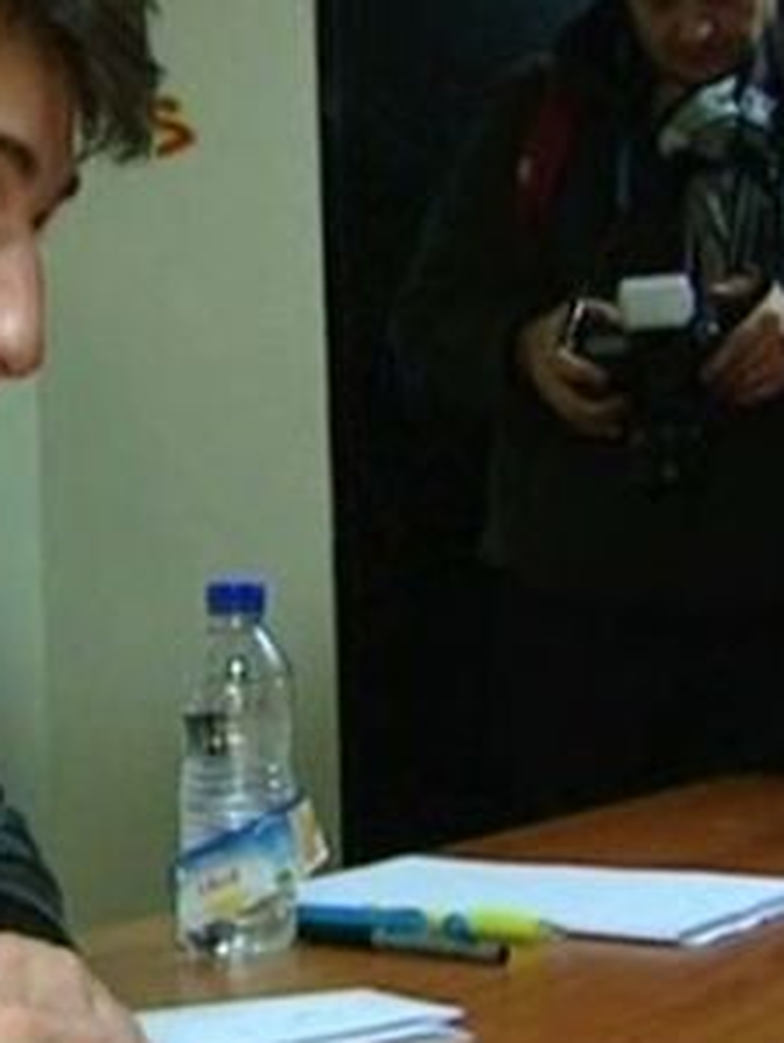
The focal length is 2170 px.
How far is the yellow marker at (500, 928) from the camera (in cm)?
121.7
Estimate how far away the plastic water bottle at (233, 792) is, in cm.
138.5
